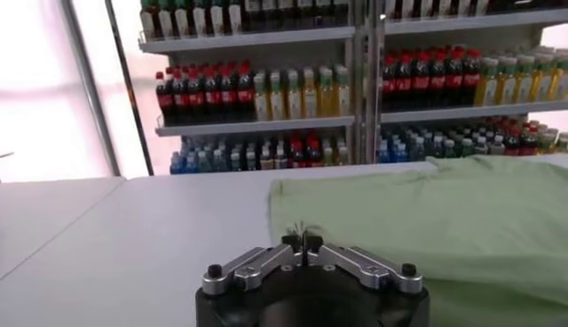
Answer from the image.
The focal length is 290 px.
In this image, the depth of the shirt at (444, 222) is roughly 41 centimeters.
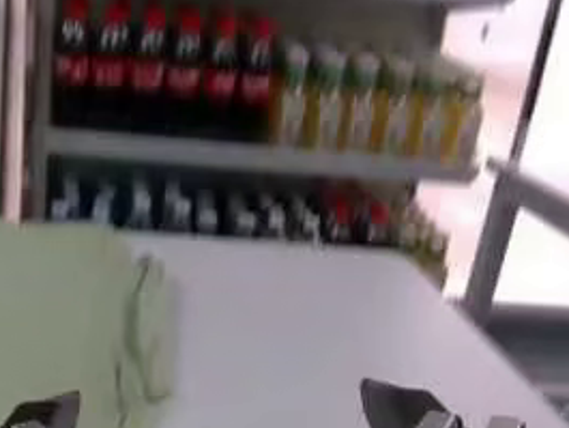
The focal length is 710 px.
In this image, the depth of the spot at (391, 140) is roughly 102 centimeters.
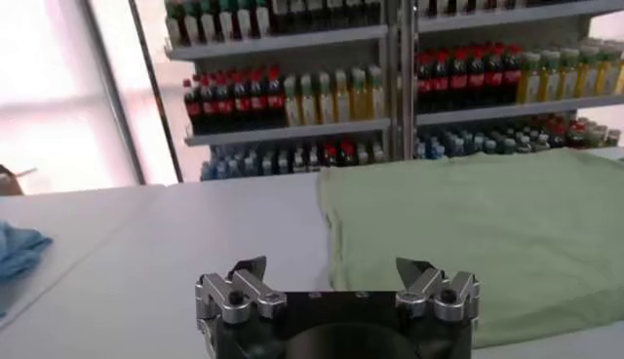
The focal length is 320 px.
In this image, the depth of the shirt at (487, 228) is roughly 42 centimeters.
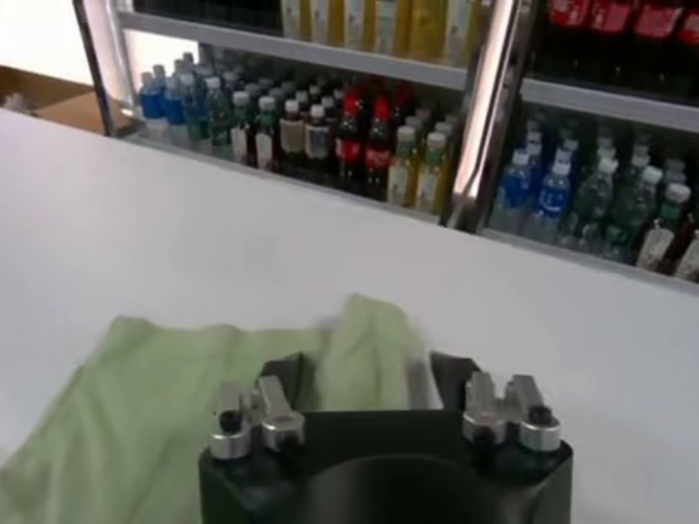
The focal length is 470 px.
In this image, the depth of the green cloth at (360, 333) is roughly 25 centimeters.
